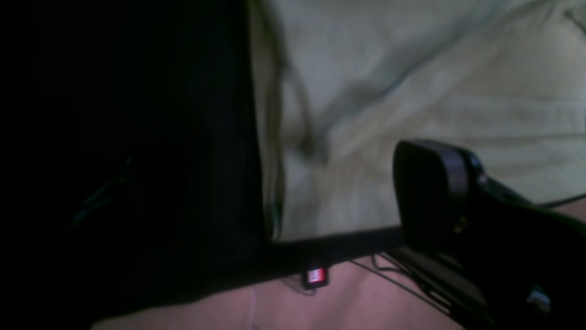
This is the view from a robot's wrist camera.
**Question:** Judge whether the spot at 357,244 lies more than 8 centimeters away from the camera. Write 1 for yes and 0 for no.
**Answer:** 1

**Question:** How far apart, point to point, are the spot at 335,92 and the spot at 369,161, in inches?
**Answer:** 2.1 inches.

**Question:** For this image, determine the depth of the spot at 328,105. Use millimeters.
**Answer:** 173 millimeters.

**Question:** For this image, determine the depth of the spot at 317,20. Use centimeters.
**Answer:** 17.2 centimeters.

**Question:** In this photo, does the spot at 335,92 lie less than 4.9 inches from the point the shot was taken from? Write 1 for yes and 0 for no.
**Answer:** 0

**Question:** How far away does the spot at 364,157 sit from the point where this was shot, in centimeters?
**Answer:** 18.5 centimeters.

